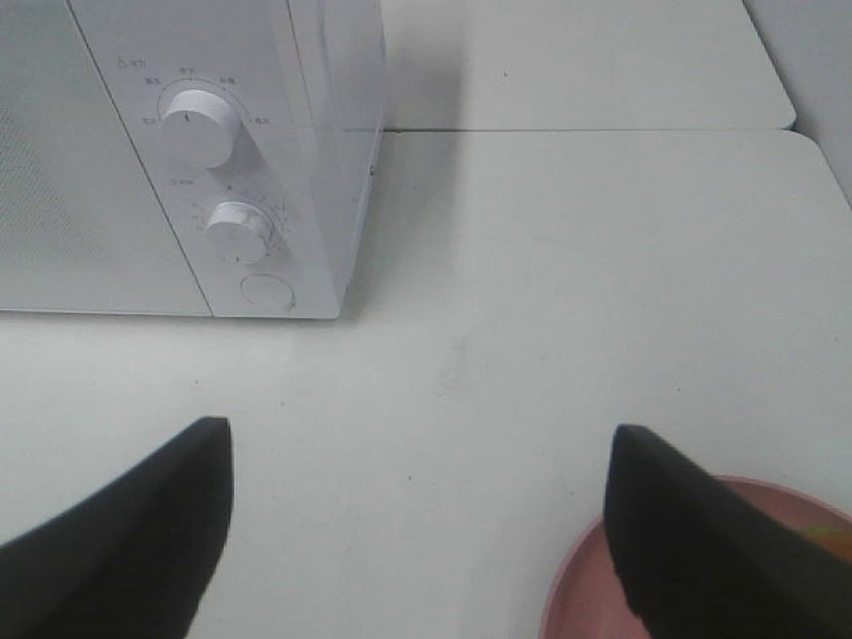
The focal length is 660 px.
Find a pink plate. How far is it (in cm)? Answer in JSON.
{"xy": [587, 606], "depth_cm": 34.0}
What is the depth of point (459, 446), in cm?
40.8
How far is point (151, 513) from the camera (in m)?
0.083
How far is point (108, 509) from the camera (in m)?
0.082
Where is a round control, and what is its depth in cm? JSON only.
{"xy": [200, 125], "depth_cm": 33.0}
